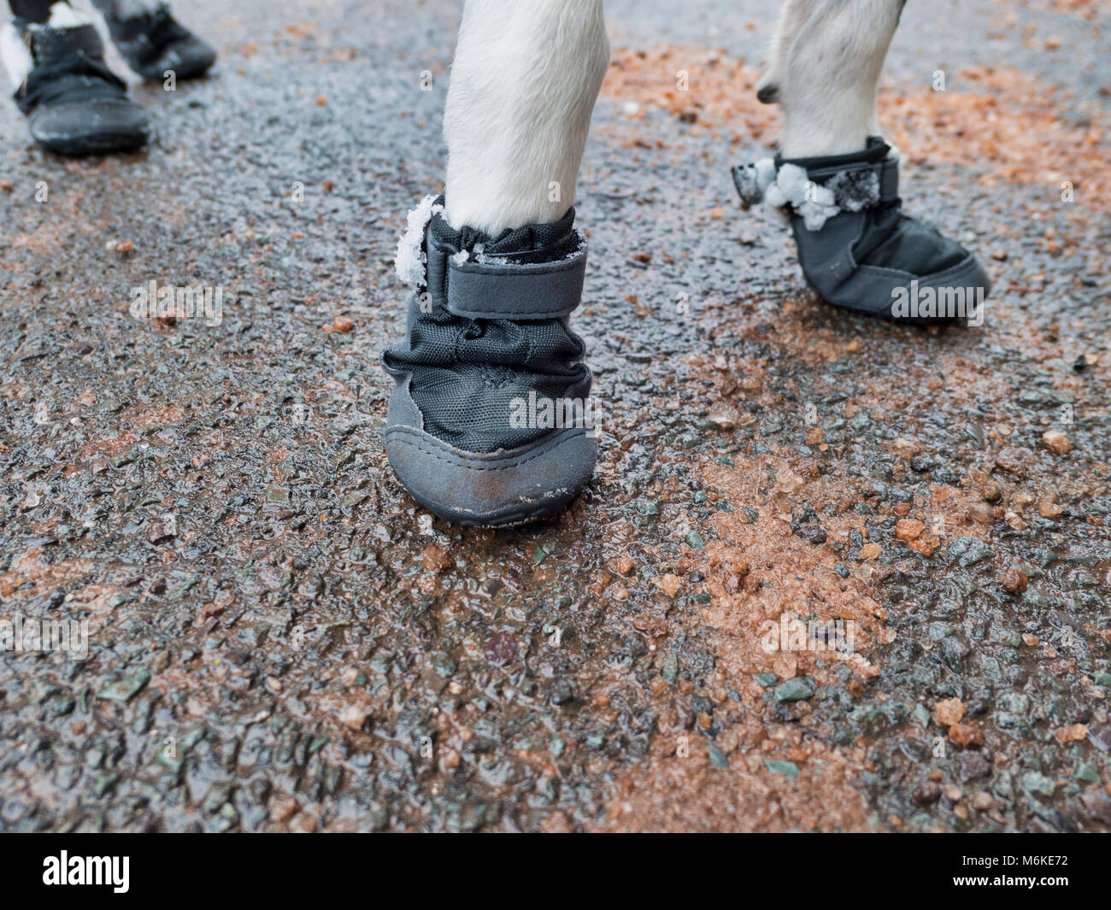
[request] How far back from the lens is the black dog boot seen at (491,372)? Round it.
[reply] 0.43 metres or so.
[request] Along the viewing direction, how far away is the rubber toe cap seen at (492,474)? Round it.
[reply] About 0.42 metres.
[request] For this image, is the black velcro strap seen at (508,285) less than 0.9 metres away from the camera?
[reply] Yes.
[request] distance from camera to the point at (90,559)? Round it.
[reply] 0.42 metres, roughly.
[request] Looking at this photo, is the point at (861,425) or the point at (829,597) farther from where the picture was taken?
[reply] The point at (861,425) is further.
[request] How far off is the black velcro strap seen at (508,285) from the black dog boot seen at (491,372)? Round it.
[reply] My estimate is 0.03 metres.
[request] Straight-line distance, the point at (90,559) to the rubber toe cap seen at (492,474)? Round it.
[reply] I'd say 0.13 metres.
